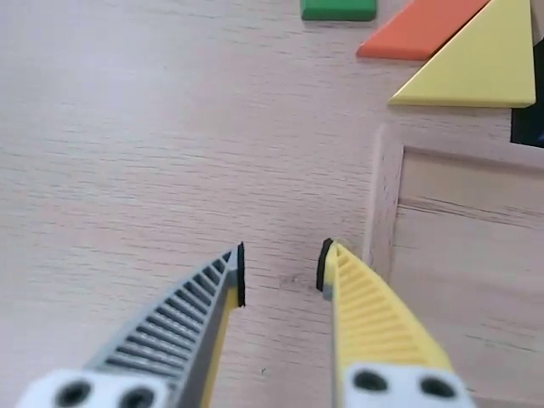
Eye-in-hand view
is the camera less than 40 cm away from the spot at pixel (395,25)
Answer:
yes
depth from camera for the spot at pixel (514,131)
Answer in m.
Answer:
around 0.181 m
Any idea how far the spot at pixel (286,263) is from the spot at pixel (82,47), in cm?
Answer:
around 13.4 cm
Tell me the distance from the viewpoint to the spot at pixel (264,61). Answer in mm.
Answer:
around 180 mm
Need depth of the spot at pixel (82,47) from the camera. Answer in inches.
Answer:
around 6.9 in
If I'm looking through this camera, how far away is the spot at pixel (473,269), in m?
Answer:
around 0.172 m
